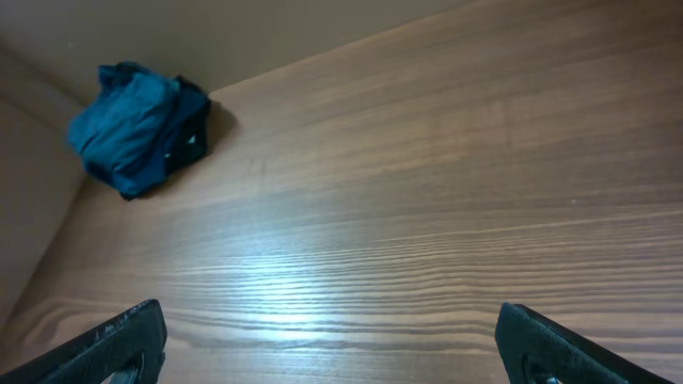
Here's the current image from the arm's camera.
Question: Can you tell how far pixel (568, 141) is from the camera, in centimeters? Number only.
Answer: 46.3

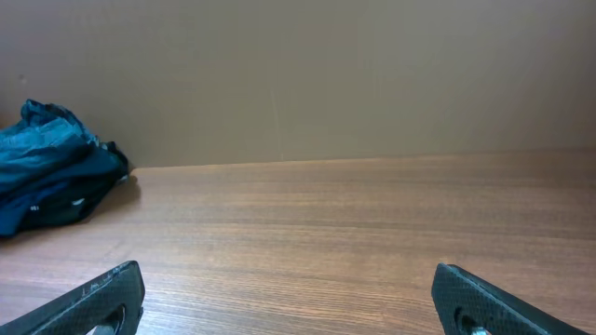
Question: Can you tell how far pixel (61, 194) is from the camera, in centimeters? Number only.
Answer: 57.8

